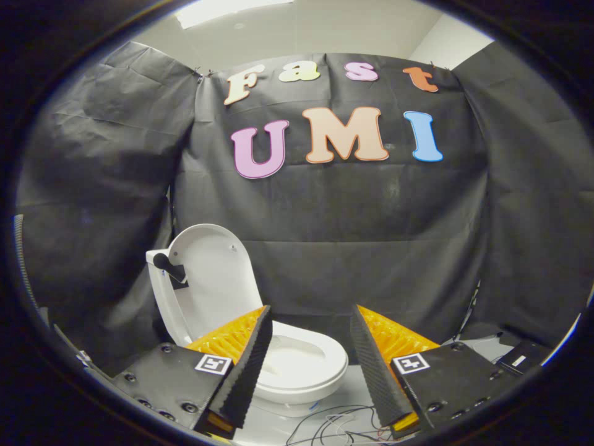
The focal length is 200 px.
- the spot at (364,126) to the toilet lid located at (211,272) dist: 85 centimetres
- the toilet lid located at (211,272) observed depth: 55 centimetres
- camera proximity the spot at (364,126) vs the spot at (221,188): The spot at (364,126)
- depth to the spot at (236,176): 90 centimetres
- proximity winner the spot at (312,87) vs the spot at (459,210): The spot at (459,210)
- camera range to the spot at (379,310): 73 centimetres
